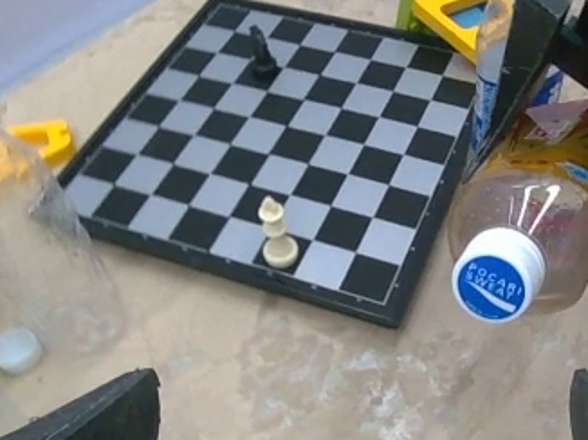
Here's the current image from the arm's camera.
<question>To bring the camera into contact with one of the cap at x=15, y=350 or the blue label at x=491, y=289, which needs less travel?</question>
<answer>the blue label</answer>
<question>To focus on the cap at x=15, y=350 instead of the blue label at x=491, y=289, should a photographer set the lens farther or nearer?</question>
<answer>farther</answer>
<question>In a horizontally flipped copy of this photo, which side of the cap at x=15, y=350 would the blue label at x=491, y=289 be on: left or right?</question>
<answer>left</answer>
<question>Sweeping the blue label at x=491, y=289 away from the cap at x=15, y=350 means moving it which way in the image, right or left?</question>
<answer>right</answer>
